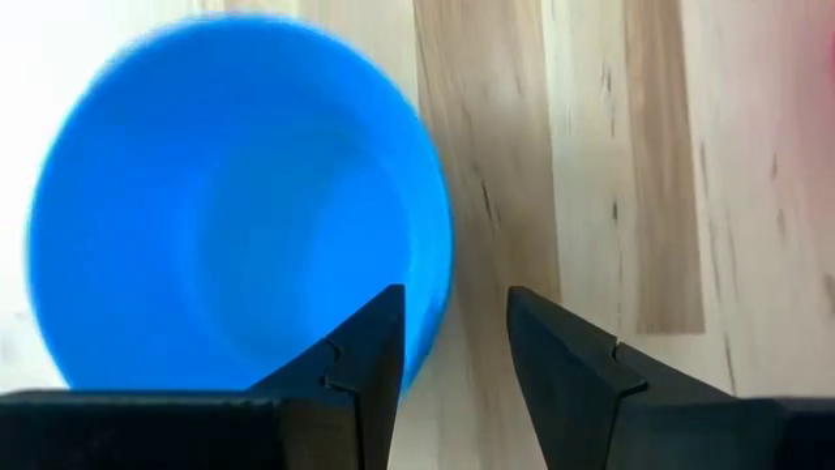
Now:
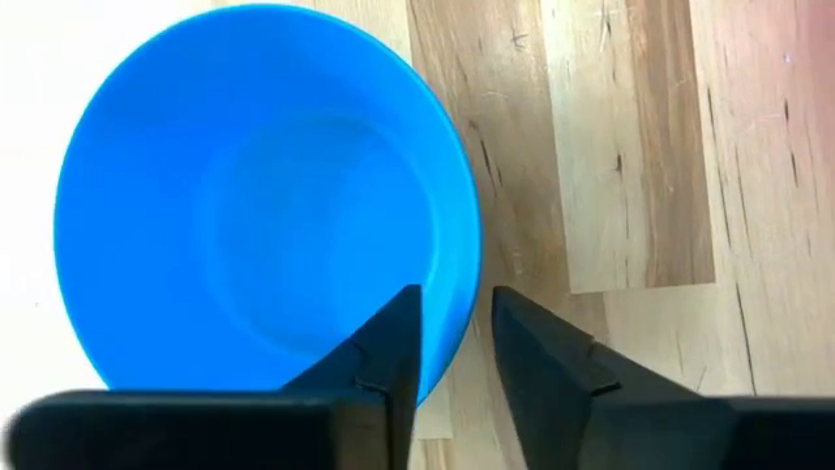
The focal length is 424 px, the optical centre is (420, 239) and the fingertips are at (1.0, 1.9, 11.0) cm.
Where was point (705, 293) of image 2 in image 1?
[694, 343]
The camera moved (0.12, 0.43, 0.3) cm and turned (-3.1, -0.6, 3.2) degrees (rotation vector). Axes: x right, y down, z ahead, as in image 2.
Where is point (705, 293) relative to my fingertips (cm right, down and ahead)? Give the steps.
In image 1: (694, 343)
Lens distortion: small, but the point shifts too little to triangulate reliably
Depth ≈ 14.0 cm
Right of the camera = (x − centre x) × depth / focal length = (705 − 420) × 14.0 / 424 = 9.4 cm
Down from the camera = (y − centre y) × depth / focal length = (293 − 239) × 14.0 / 424 = 1.8 cm
Offset = (right, down, depth) − fingertips = (9.4, 1.8, 14.0) − (1.0, 1.9, 11.0) = (8.4, -0.1, 3.0) cm
If I closed now, would that point be between the fingertips? no
